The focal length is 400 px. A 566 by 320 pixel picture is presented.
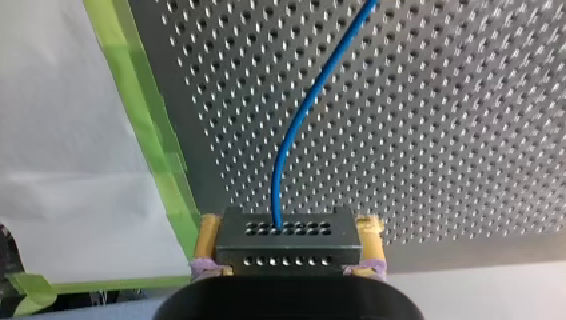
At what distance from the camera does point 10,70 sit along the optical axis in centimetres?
40.2

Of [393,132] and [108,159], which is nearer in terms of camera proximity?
[393,132]

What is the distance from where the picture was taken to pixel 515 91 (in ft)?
1.242

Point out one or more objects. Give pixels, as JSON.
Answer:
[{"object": "black connector", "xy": [287, 255]}]

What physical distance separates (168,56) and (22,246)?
1.326 ft

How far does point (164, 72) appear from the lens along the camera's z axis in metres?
0.384

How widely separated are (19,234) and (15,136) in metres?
0.182

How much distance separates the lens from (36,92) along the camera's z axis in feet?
1.367

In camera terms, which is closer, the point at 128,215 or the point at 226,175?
the point at 226,175

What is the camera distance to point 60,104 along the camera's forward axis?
1.387 feet

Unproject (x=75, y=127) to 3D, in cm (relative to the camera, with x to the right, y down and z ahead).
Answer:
(-22.7, -4.8, 43.9)

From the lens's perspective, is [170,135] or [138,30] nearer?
[138,30]

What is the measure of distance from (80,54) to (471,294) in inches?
22.45

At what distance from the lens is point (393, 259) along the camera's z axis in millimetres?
533

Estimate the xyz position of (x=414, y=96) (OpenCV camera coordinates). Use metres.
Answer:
(0.126, -0.072, 0.390)

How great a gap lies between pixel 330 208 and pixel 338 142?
0.098 metres

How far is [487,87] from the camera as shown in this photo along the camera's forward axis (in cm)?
37.7

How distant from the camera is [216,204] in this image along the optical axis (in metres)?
0.489
